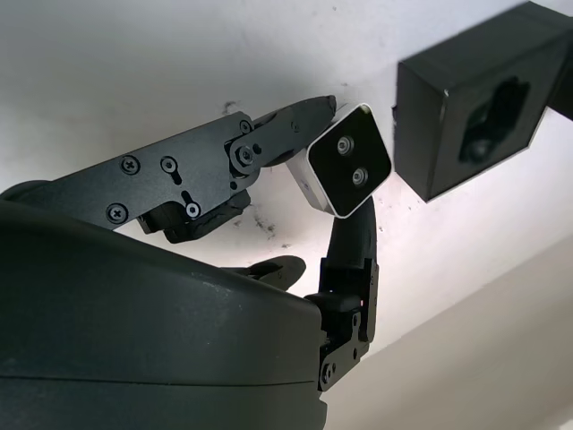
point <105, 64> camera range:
12.7 centimeters
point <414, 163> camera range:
22.2 centimeters
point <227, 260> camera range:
25.0 centimeters
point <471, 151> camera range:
21.1 centimeters
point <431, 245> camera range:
41.0 centimeters
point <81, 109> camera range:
13.4 centimeters
